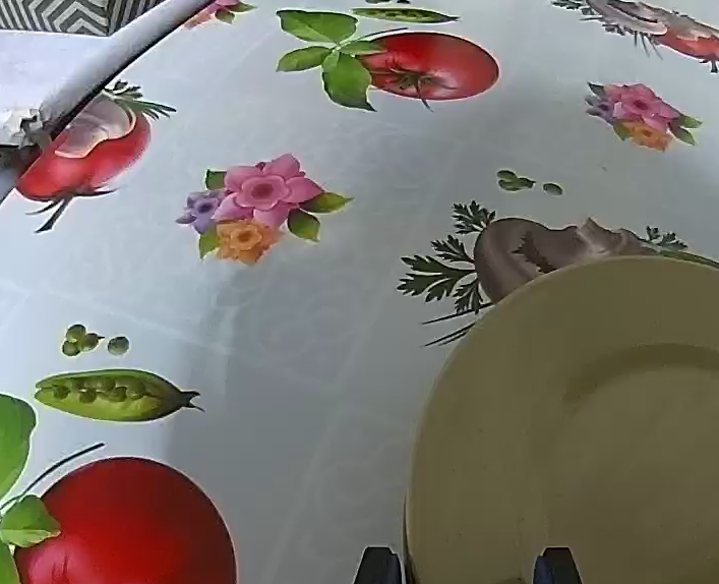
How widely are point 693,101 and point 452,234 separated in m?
0.176

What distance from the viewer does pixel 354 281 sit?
204 mm

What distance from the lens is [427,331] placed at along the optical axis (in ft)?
0.628

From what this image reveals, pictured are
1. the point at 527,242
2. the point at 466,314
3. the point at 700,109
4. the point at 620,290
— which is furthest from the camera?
the point at 700,109

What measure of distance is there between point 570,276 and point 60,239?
0.598 ft

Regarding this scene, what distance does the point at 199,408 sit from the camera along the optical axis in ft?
0.578

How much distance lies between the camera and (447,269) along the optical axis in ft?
0.680

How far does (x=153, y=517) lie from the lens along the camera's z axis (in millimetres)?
156

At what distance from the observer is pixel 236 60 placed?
295 mm

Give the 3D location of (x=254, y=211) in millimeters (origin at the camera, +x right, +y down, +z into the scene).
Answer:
(-38, -30, 226)

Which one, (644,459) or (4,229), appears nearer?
(644,459)

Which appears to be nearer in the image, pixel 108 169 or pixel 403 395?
pixel 403 395

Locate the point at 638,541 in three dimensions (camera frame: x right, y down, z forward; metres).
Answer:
(0.064, 0.057, 0.126)

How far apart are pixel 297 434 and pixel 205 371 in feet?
0.118

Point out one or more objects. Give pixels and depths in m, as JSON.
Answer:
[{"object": "tomato-print cloth", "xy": [366, 214], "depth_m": 0.224}, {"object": "beige plate", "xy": [659, 439], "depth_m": 0.140}]

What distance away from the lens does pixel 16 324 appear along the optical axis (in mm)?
198

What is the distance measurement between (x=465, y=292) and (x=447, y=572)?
10.7cm

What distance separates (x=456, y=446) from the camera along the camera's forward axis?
5.04 inches
